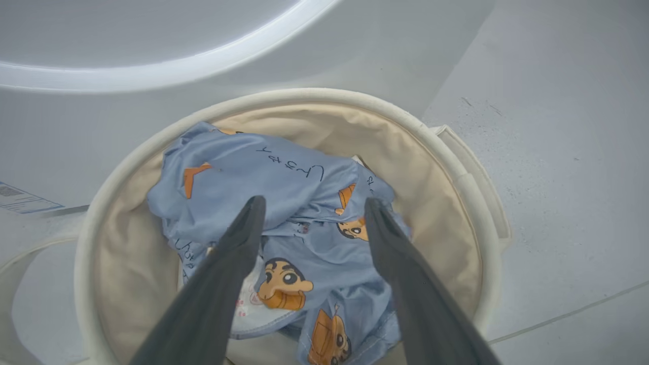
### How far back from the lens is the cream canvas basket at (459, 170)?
8.2 in.

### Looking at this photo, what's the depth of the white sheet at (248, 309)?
7.4 in.

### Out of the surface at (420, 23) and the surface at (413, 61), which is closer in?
The surface at (420, 23).

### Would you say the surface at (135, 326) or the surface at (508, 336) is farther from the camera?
The surface at (508, 336).

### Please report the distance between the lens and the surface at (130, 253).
8.0 in.

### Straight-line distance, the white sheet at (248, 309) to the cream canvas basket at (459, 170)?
8.0 in.

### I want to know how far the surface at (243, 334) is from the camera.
7.6 in.

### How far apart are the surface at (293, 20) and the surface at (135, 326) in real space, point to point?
10.0 in.

